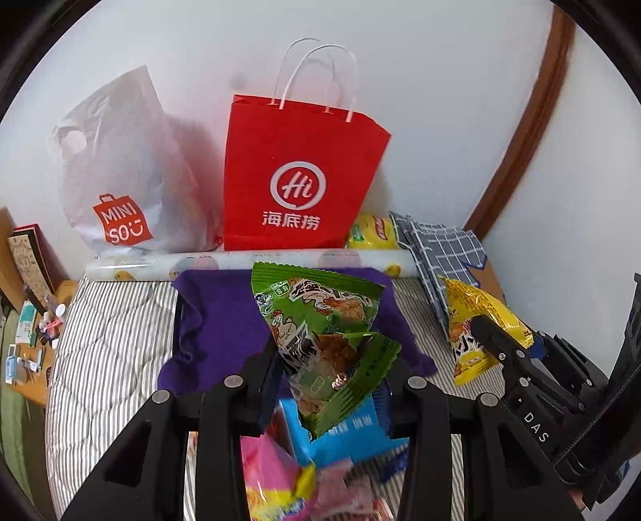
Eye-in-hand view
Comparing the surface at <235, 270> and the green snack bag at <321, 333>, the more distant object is the surface at <235, 270>.
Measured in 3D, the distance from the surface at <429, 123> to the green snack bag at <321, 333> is 21.0 inches.
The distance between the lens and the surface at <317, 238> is 17.5 inches.
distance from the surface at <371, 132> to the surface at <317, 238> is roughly 8.3 inches
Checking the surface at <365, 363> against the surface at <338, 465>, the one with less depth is the surface at <365, 363>.
